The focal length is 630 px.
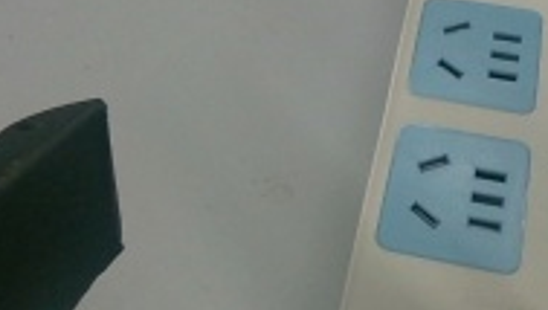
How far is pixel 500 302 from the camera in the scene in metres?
0.14

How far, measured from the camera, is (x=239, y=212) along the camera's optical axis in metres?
0.19

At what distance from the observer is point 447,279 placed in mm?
143

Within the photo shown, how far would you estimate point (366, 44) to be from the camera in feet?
0.68

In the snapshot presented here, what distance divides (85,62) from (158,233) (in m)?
0.07

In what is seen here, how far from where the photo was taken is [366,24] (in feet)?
0.69

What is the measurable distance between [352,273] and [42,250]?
0.08 meters

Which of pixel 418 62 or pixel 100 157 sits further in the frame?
pixel 418 62

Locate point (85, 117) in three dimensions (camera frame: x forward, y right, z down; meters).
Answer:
(0.086, -0.024, -0.005)

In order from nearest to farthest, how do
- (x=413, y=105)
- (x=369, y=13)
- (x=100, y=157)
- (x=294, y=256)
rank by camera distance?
1. (x=100, y=157)
2. (x=413, y=105)
3. (x=294, y=256)
4. (x=369, y=13)

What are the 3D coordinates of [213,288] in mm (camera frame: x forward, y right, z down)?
(183, -16, 36)

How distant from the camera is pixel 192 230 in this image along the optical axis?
19.1 centimetres

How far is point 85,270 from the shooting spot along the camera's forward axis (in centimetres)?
9.0

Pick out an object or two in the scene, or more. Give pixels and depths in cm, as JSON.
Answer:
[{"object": "power strip", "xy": [511, 155], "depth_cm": 15.2}]

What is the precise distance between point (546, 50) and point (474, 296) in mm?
70

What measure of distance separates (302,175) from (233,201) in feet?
0.07

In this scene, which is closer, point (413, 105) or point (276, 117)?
point (413, 105)

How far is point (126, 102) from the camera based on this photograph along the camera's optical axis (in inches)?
8.42
